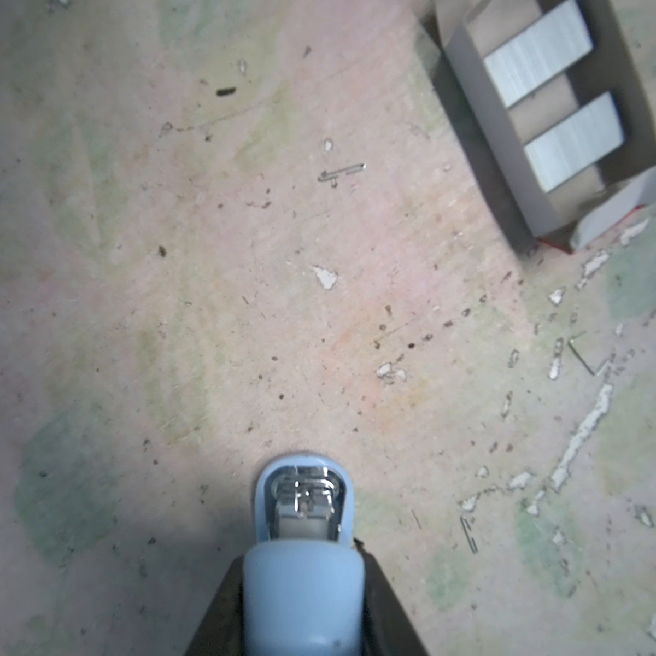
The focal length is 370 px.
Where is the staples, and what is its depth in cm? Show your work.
Pixel: (573, 151)
Opposite edges: (533, 172), (618, 115)
Apparent span = sqrt((618 - 533)^2 + (172 - 115)^2) = 102 px
Real span: about 2.4 cm
Distance from the camera = focal length * real span / apparent span = 370 * 2.4 / 102 = 8.7 cm
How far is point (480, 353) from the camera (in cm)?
10.5
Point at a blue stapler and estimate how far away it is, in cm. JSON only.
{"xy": [302, 602], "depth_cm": 6.4}
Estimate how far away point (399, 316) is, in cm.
10.3
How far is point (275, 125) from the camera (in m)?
0.10
